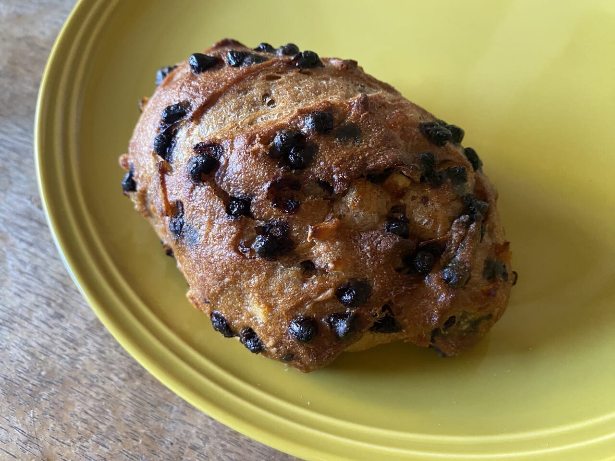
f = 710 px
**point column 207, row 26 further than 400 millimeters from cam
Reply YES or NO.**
NO

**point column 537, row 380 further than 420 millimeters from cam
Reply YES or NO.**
NO

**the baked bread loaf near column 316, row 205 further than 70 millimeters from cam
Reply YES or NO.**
YES

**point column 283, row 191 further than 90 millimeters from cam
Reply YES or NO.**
YES

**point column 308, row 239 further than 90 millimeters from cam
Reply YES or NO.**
YES

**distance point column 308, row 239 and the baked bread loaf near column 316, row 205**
about 0.9 centimeters

